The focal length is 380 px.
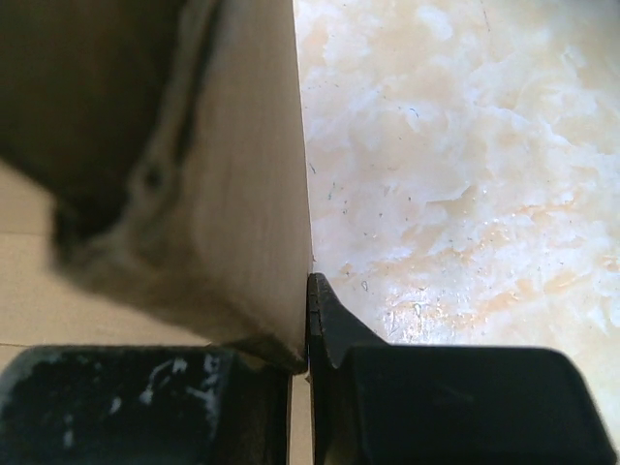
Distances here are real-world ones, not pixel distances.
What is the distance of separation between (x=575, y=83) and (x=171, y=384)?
0.853 ft

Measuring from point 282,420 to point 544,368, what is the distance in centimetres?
3.8

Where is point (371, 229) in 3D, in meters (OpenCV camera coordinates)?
(0.033, -0.004, 0.205)

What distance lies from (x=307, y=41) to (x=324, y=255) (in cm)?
12.6

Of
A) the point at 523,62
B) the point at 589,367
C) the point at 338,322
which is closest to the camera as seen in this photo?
the point at 338,322

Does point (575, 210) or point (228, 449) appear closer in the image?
point (228, 449)

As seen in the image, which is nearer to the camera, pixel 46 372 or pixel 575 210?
pixel 46 372

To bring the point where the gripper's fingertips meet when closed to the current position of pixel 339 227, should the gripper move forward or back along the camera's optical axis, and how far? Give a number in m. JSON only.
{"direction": "forward", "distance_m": 0.057}

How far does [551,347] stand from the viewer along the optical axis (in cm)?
19.3

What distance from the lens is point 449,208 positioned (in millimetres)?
205

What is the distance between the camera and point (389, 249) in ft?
0.67

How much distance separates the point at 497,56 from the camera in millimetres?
215

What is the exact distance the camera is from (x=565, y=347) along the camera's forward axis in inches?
7.58

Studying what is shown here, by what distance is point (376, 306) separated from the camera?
200 mm

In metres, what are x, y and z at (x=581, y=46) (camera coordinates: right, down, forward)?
(0.155, -0.108, 0.214)

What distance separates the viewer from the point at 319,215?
0.21 m

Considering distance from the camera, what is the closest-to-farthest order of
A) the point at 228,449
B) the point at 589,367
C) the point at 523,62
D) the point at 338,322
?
the point at 228,449
the point at 338,322
the point at 589,367
the point at 523,62

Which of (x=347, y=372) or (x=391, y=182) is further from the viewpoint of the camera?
(x=391, y=182)

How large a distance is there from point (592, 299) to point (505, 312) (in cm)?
4.6

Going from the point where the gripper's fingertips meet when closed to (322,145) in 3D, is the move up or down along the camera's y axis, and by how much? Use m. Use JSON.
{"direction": "up", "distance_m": 0.070}

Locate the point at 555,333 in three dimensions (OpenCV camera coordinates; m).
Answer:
(0.127, 0.051, 0.194)

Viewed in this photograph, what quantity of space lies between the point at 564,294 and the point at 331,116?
156 mm

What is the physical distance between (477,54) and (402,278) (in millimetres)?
136

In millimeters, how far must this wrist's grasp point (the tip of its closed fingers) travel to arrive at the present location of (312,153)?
92

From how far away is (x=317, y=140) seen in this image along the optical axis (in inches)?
8.40

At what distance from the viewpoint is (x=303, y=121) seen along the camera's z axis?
0.707 ft

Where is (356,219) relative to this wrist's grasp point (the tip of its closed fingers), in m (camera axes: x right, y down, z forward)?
(0.029, -0.029, 0.058)
